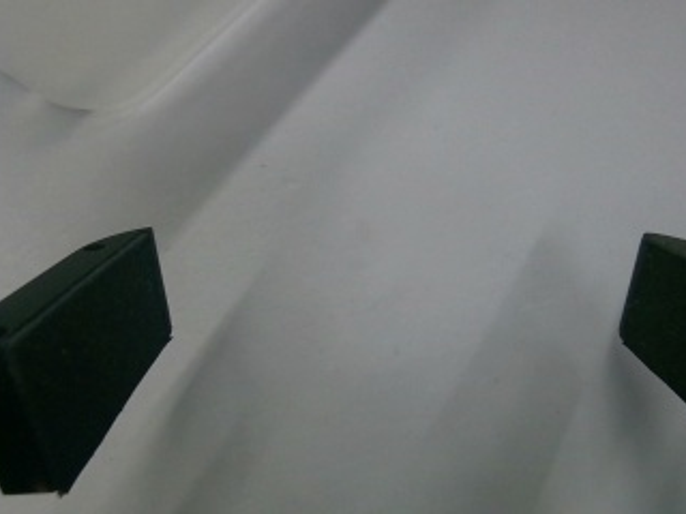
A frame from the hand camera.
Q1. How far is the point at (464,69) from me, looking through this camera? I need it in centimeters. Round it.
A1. 14 cm

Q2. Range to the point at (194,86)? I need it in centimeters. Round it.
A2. 15 cm

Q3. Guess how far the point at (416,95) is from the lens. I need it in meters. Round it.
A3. 0.14 m

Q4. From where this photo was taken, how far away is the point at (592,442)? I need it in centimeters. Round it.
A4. 10 cm

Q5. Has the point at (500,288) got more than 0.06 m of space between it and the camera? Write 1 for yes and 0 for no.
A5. 1

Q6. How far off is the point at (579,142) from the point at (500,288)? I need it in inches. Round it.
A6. 2 in

